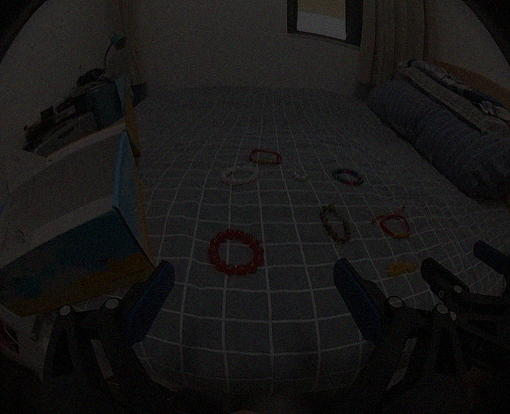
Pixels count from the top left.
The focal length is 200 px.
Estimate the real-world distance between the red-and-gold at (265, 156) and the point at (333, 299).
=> Approximately 35.0 cm.
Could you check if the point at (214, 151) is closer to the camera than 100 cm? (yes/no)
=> Yes.
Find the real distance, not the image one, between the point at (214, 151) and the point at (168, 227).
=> Approximately 26.3 cm.
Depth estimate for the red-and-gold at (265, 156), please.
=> Approximately 45.4 cm.
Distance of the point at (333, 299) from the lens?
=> Approximately 19.4 cm.
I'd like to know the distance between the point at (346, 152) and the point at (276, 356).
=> Approximately 52.9 cm.
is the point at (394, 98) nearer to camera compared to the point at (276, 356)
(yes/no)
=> No.
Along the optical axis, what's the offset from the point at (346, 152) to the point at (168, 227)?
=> Approximately -22.9 cm.
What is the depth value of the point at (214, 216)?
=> Approximately 29.7 cm.
